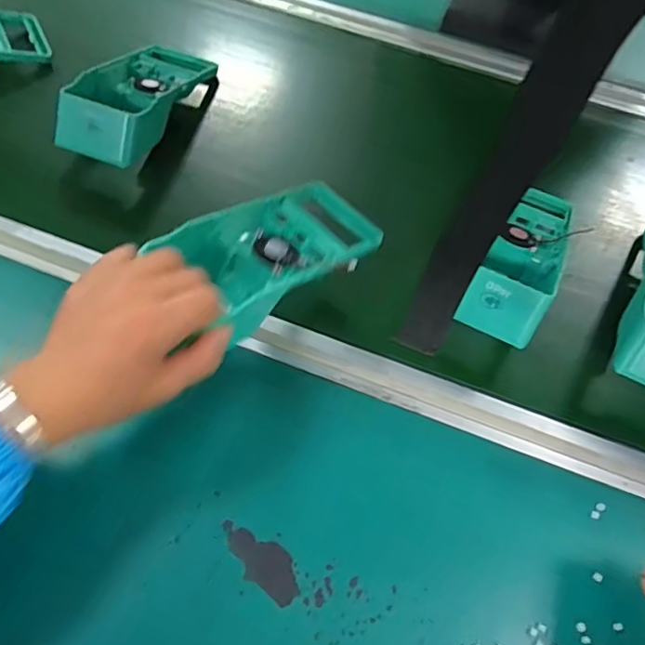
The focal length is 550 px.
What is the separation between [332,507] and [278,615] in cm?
7.4

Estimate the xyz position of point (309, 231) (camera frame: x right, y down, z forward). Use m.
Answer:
(-0.010, -0.068, 0.423)

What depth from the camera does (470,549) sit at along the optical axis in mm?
367

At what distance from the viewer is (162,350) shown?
1.010ft

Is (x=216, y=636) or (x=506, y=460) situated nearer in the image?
(x=216, y=636)

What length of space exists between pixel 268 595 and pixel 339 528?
62mm

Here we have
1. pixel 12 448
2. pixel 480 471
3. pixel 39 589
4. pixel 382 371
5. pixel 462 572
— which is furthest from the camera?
pixel 382 371

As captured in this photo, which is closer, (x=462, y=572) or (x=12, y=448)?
(x=12, y=448)

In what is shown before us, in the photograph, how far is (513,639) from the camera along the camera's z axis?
13.29 inches

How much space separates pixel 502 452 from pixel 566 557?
0.079 meters

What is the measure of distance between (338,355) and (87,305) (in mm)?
199

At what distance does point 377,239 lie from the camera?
43.2cm

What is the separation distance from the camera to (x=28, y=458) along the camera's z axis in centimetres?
29.7

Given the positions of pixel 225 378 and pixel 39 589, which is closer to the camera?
pixel 39 589

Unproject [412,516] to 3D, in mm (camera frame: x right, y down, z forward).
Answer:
(61, 132, 374)

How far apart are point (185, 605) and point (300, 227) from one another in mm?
272

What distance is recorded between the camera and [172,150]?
0.551 meters

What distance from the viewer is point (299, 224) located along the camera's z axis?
42.4 centimetres

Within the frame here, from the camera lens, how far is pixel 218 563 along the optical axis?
348 millimetres

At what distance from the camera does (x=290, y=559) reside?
0.352m

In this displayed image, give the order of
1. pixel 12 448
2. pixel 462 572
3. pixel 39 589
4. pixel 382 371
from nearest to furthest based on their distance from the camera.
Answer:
pixel 12 448
pixel 39 589
pixel 462 572
pixel 382 371

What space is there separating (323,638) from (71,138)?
0.450 meters

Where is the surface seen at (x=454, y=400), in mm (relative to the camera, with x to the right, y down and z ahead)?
(102, 60, 429)
